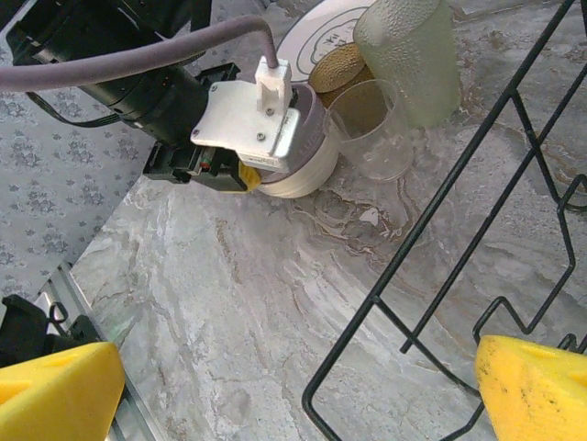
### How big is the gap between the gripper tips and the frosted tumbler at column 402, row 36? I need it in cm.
28 cm

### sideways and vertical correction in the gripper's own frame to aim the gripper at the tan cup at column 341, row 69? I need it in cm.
right: 5 cm; up: 6 cm

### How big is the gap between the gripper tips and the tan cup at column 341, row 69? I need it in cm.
35 cm

